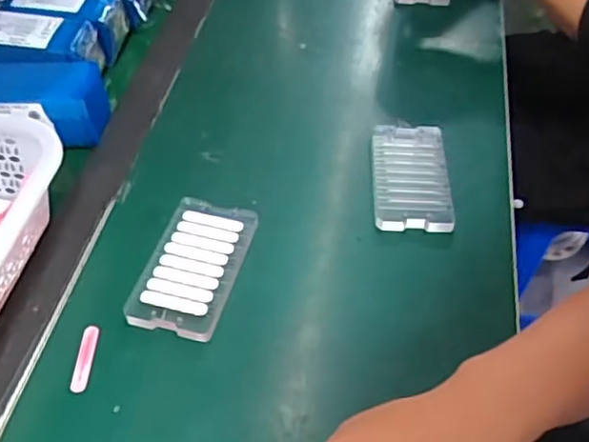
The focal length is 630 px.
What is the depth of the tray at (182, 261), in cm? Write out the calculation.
Opposite edges: (207, 202), (153, 329)
Physical size ≈ 11.1 cm
Size in pixels = √((207 − 153)² + (329 − 202)²) = 138 px
Depth = focal length × physical size ÷ size in pixels = 630 × 11.1 ÷ 138 = 50.7 cm
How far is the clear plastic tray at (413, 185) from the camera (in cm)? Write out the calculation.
Opposite edges: (415, 126), (415, 229)
Physical size ≈ 9.7 cm
Size in pixels = 229 − 126 = 103 px
Depth = focal length × physical size ÷ size in pixels = 630 × 9.7 ÷ 103 = 59.3 cm
